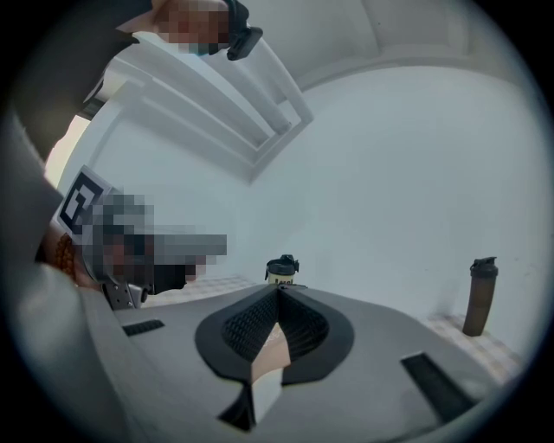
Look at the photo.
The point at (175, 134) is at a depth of 55.5 cm.
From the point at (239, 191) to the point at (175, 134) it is 55.4 cm.
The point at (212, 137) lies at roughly 74.7 cm from the camera.
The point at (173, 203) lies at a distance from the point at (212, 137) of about 52.1 cm.
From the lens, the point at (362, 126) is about 55.2 cm away.
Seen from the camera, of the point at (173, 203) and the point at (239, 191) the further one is the point at (239, 191).
